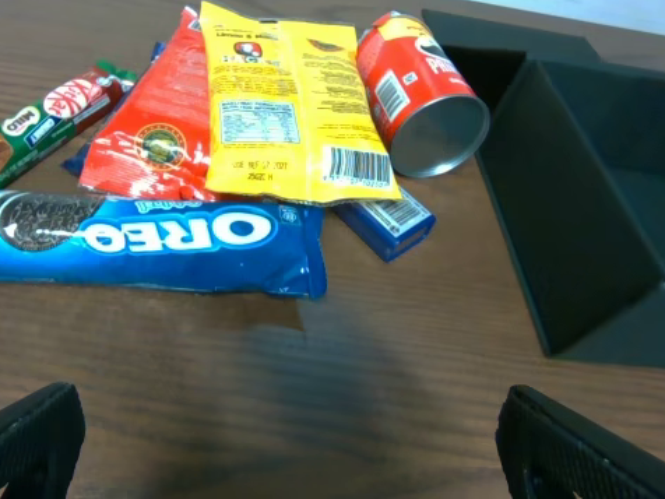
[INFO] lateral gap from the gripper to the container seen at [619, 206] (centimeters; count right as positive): +15.7
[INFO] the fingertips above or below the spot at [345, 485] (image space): above
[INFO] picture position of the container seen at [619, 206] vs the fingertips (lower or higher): higher
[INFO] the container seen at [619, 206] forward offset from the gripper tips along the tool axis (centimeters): 12.8
